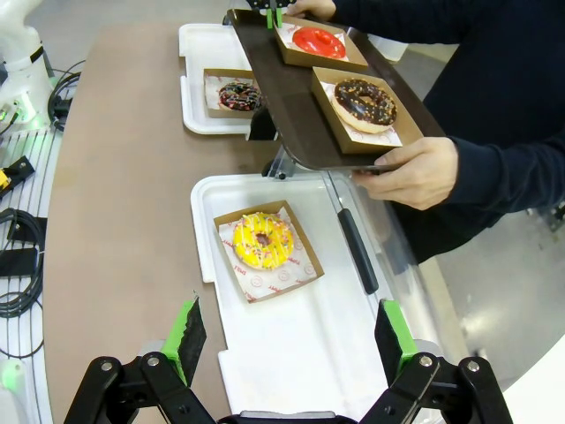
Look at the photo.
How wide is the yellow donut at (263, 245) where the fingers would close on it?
About 9.3 centimeters

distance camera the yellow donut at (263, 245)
About 47.9 centimeters

